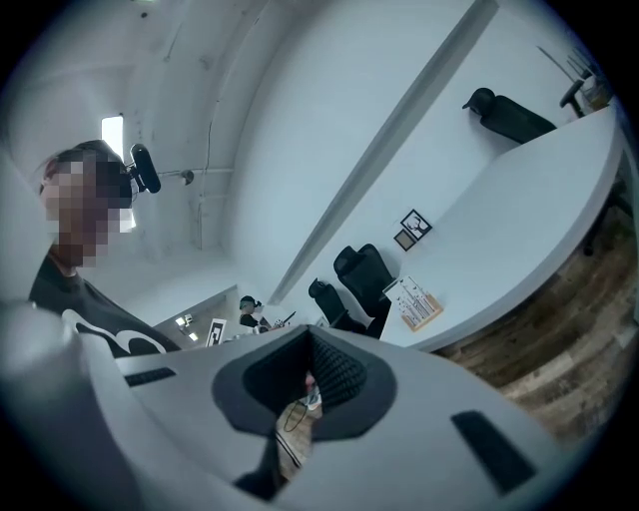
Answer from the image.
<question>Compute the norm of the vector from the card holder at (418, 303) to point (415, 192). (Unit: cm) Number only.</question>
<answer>94.1</answer>
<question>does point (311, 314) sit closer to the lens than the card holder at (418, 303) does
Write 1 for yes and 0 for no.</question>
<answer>0</answer>
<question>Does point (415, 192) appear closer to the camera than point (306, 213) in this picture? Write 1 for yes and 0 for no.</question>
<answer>1</answer>
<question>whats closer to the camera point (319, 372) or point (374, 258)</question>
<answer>point (319, 372)</answer>
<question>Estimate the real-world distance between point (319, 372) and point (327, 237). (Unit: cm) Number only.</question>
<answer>142.4</answer>
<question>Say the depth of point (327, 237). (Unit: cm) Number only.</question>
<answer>148.2</answer>
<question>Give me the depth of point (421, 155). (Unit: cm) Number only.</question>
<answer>82.0</answer>
